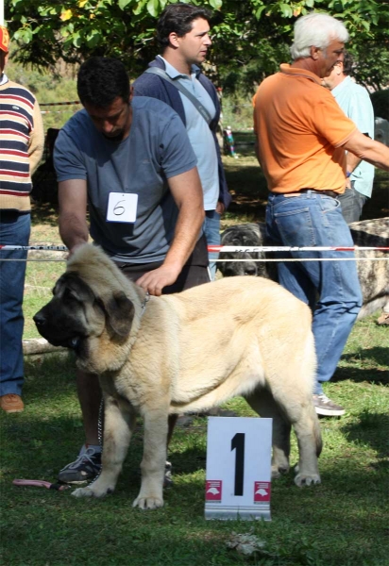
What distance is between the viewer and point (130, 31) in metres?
24.4

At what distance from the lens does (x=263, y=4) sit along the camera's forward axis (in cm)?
2226

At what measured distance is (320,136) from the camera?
9.65 m

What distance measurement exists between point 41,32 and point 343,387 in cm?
1326

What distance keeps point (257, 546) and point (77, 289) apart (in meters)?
1.51

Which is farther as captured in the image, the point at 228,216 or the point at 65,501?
the point at 228,216

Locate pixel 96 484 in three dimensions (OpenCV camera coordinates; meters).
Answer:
(-0.49, 1.01, 7.60)

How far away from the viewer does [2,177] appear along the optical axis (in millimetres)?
10495

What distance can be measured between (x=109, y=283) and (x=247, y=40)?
20589 mm

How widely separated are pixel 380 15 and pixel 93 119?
540 inches

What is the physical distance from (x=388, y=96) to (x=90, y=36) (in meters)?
21.7

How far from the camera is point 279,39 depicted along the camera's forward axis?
89.6 ft

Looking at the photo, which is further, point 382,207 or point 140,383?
point 382,207

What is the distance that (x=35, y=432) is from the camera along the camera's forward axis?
985 centimetres

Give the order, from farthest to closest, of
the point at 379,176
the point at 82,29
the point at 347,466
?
the point at 379,176
the point at 82,29
the point at 347,466

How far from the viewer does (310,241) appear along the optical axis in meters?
9.84

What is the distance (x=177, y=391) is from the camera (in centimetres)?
747

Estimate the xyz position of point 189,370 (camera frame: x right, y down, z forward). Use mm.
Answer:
(-26, 431, 7519)

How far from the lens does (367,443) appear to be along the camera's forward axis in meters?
9.22

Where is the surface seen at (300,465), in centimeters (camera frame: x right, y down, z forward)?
(56, 96, 797)

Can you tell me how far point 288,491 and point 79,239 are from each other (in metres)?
1.67

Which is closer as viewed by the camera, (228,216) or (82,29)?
(82,29)

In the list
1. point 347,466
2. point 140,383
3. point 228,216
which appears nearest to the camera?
point 140,383
